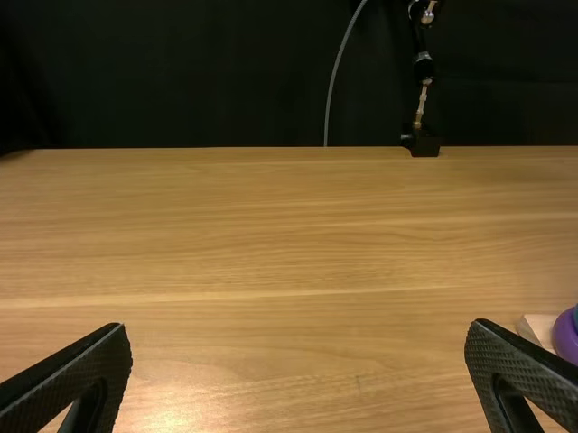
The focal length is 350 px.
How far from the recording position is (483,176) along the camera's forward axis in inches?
20.75

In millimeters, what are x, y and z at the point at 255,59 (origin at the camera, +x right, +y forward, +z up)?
(-65, 622, 274)

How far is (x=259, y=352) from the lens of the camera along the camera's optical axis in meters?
0.260

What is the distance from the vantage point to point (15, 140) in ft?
1.949

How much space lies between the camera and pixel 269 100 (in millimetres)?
660

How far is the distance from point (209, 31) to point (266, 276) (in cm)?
46.7

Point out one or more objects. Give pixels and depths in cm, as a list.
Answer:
- backdrop (199,72): 62.3 cm

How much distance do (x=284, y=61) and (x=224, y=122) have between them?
157 millimetres

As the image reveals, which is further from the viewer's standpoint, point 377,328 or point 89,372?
point 377,328

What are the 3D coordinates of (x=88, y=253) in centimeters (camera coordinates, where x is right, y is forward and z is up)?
(-20.4, 35.1, -3.9)

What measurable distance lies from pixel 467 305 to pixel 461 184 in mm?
249

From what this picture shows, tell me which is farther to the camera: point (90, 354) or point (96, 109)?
point (96, 109)

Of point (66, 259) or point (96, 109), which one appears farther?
point (96, 109)

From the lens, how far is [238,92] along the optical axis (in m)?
0.647

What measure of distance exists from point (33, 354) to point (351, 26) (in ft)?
2.013

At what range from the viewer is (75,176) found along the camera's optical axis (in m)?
0.495

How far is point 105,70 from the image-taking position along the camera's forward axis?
0.606 m

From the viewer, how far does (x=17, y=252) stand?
1.149ft
